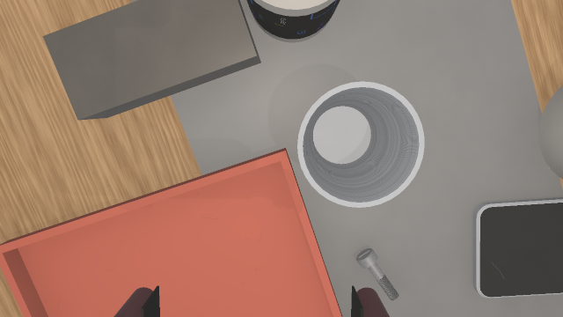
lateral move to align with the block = 7.2 cm left.
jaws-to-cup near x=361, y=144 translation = 7.1 cm right, then 5.7 cm up, then 12.5 cm forward.
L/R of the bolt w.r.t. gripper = Right.
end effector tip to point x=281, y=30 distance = 15.8 cm.
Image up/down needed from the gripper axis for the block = Up.
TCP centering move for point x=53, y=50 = 13.3 cm left, then 12.0 cm up.
